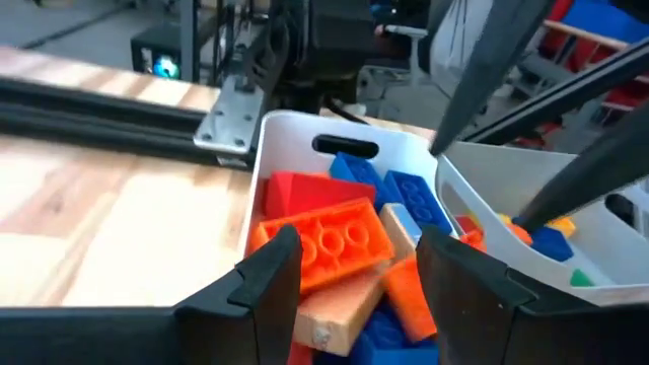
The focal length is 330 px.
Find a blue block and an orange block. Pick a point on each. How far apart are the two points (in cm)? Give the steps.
Blue block: at (407, 186), depth: about 24.1 cm
Orange block: at (346, 241), depth: about 15.3 cm
Offset in the image plane: about 5.6 cm
Depth offset = 24.1 - 15.3 = 8.8 cm
Total distance = sqrt(offset in the image plane^2 + depth offset^2) = sqrt(5.6^2 + 8.8^2) = 10.4 cm
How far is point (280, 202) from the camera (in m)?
0.185
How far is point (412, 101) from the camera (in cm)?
290.6
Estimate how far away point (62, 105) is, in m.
0.311
